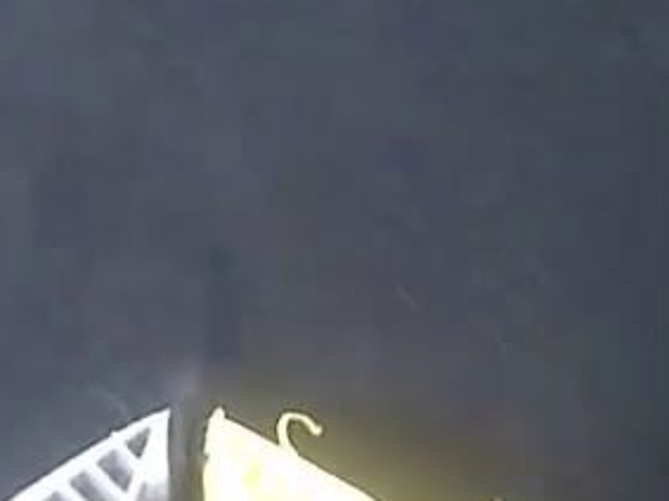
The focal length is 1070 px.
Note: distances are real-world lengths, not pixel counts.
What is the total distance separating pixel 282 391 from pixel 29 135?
0.177 ft

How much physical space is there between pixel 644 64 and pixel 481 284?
46mm

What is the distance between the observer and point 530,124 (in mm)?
170

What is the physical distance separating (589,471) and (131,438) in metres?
0.07

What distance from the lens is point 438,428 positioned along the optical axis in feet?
0.51

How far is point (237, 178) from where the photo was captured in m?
0.16

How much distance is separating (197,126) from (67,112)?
20 millimetres

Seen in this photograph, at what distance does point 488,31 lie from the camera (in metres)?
0.17

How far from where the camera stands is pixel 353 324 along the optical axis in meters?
0.16

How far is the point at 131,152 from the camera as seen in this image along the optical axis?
0.530 feet

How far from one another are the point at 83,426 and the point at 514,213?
72 millimetres

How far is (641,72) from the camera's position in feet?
0.57

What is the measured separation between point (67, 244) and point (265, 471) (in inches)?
2.32

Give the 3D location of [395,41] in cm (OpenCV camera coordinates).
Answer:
(1.0, -3.3, 17.1)

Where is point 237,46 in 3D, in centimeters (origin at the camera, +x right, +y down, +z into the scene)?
(-1.5, -3.2, 16.7)

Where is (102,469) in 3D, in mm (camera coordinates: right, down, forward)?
(-25, 23, 113)

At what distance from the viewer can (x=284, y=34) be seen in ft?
0.55

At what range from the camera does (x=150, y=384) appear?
153mm
